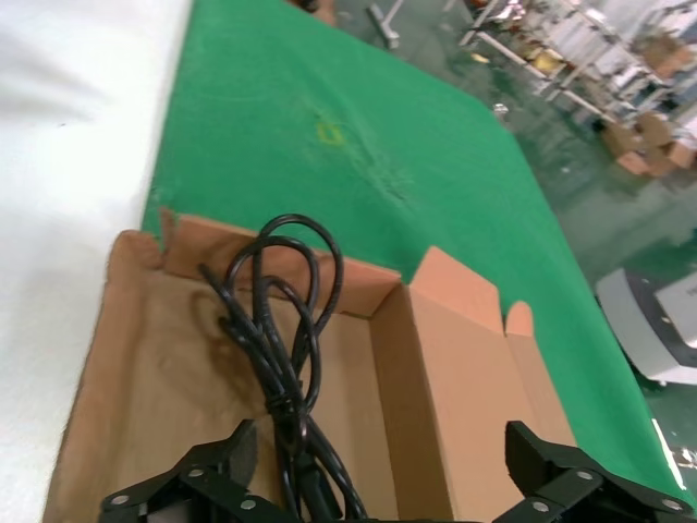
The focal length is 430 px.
need distance the box floor at (142, 360) to pixel (97, 354)

~4.7 centimeters.

Out of pixel (356, 254) and the box floor at (142, 360), which is closer in?

The box floor at (142, 360).

Estimate the true distance between pixel (500, 220) and pixel (356, 254).

~28.6 centimeters.

